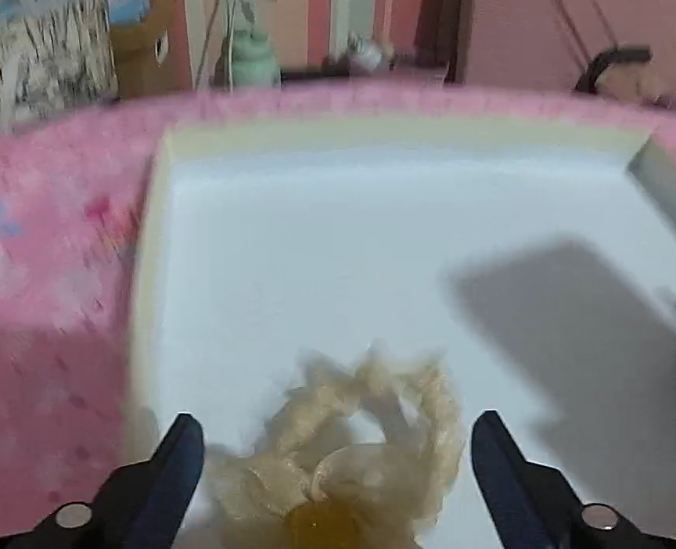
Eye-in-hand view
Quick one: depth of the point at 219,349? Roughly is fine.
19 cm
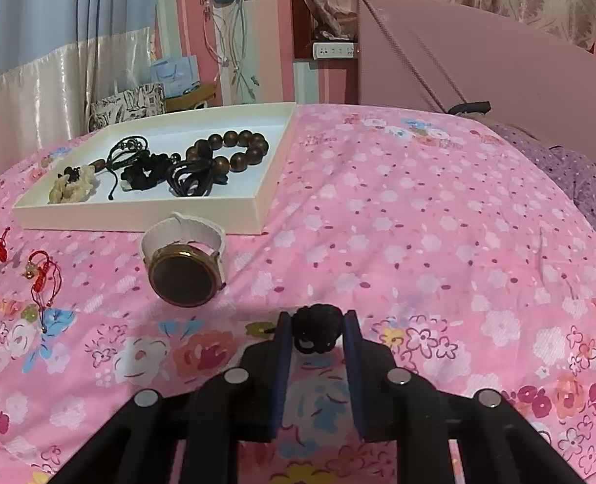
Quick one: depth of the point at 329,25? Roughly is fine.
85 cm
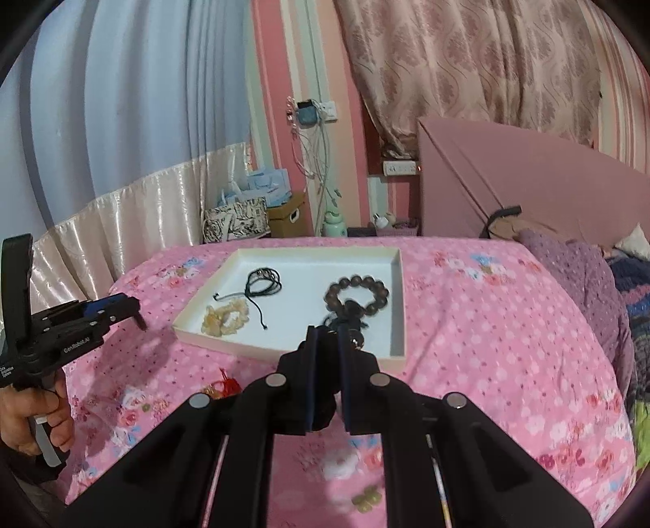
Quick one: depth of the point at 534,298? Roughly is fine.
30 cm
